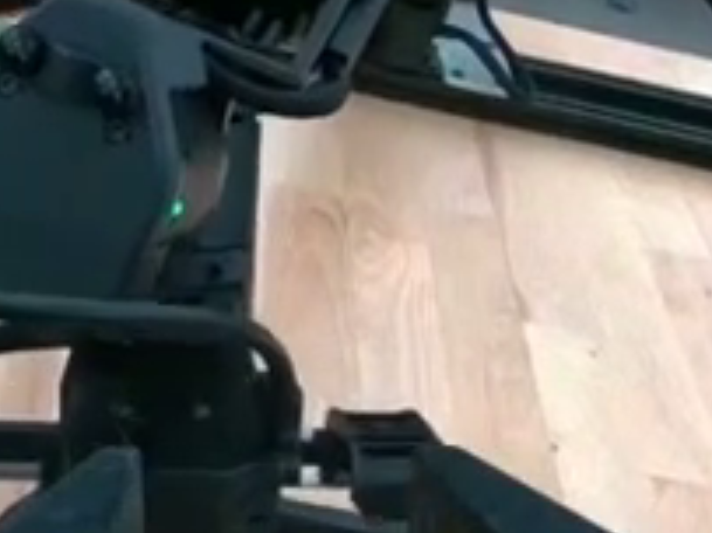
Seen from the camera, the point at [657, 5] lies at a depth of 3.347 meters.
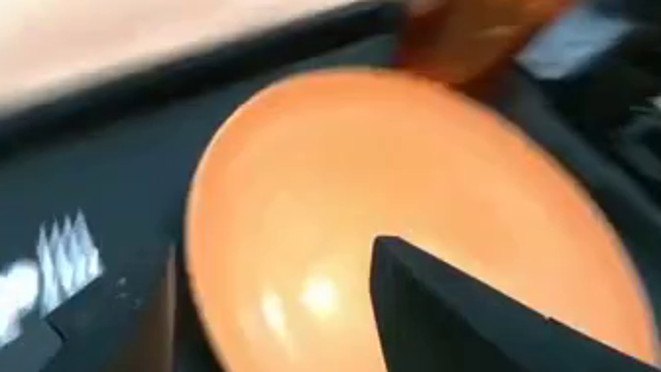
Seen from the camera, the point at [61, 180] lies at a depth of 0.303 meters.
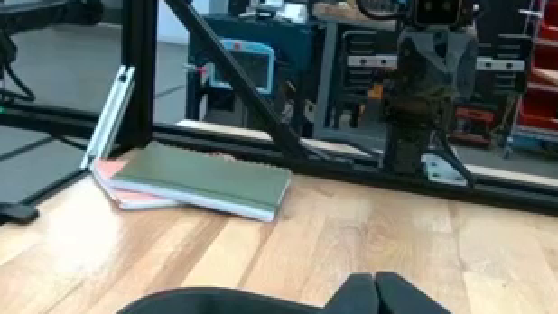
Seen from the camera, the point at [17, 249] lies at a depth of 0.485 meters.
